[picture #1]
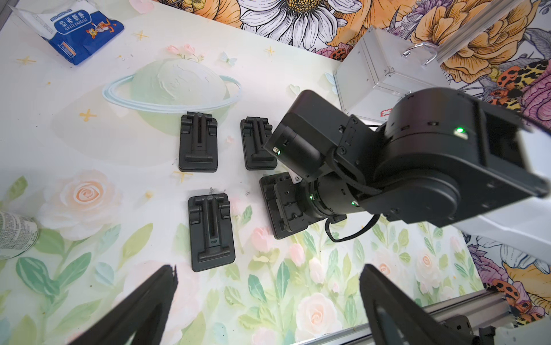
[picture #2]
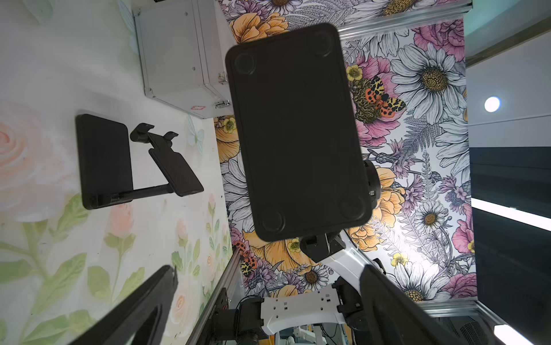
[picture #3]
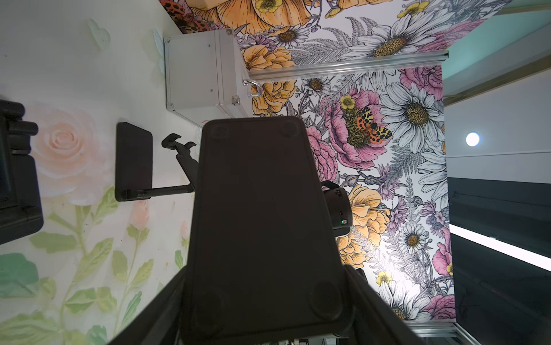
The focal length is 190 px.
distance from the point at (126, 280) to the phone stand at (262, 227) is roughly 323 millimetres
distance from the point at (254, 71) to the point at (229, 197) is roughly 811 millimetres
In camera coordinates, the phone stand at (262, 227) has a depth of 92 millimetres.
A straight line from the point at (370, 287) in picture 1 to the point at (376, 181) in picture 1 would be 78 millimetres long.
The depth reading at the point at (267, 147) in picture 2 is 117 millimetres.
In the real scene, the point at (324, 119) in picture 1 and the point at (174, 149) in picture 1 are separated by 307 millimetres, point to point.
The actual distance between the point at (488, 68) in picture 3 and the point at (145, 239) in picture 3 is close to 2176 millimetres.
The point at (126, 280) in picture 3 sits 293 millimetres from the camera.
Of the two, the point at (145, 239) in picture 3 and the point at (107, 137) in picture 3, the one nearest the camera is the point at (107, 137) in picture 3.
